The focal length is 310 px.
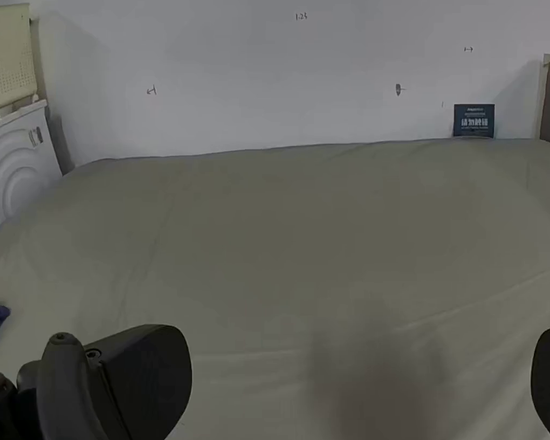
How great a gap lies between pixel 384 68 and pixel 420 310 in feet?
2.886

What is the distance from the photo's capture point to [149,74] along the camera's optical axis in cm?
111.8

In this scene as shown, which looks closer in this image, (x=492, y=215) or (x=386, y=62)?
(x=492, y=215)

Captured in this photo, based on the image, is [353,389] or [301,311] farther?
[301,311]

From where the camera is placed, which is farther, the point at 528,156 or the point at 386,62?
the point at 386,62

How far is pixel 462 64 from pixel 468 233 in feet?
2.498

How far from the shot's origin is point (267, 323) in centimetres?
43.0

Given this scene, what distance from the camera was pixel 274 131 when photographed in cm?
113.6

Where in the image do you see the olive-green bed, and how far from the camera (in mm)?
(353,242), 545 mm

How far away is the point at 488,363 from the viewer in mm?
286

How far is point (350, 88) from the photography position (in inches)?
39.26

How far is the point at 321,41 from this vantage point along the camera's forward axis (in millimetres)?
932

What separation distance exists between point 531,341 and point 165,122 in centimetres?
133.7

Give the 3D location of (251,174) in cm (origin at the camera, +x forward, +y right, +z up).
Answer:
(90.7, -7.3, 13.0)

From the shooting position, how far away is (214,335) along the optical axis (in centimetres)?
42.7

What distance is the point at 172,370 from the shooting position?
0.284 ft

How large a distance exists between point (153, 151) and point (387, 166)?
0.992 meters

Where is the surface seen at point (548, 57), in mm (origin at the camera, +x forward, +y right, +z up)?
(685, 970, 592)
